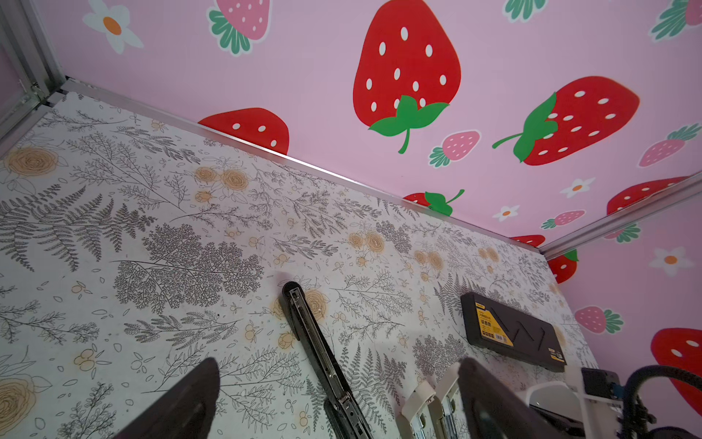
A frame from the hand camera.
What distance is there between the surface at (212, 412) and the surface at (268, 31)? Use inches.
approx. 15.9 inches
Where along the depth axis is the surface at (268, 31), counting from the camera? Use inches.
approx. 13.2 inches
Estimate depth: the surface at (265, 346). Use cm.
approx. 29.8 centimeters
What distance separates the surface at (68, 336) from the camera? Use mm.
approx. 229 millimeters
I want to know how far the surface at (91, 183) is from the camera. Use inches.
approx. 11.8 inches
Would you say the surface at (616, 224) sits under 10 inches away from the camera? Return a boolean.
false
